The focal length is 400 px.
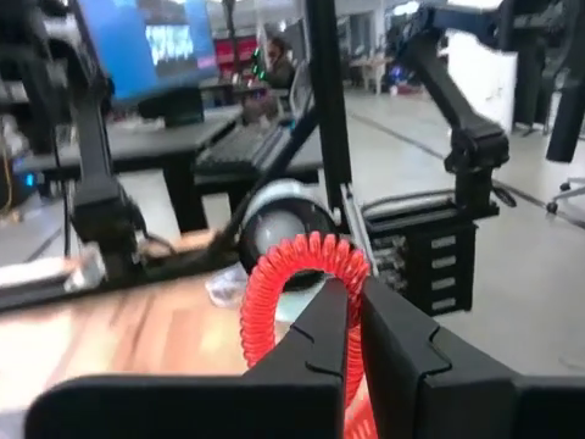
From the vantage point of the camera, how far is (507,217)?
2.277m

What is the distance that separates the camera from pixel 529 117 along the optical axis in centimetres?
381.0

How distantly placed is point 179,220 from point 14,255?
2822 mm

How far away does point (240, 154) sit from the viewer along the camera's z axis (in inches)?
41.04

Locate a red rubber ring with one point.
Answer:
[291, 293]

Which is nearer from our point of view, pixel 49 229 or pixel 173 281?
pixel 173 281

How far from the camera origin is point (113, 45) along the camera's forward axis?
87.1 cm

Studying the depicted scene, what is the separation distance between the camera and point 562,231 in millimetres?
2039

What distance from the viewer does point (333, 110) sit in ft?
1.852

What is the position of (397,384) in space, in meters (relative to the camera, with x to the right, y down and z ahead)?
(0.019, 0.030, 0.070)

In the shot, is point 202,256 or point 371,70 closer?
point 202,256

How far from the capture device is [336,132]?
1.890 feet

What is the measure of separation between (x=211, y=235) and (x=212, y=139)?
422mm

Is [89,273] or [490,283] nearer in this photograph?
[89,273]

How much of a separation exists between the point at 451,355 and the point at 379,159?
375.8 cm

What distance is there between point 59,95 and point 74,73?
117 millimetres

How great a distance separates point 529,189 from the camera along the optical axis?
259.6cm

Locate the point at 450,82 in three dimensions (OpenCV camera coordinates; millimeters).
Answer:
(276, -240, 673)
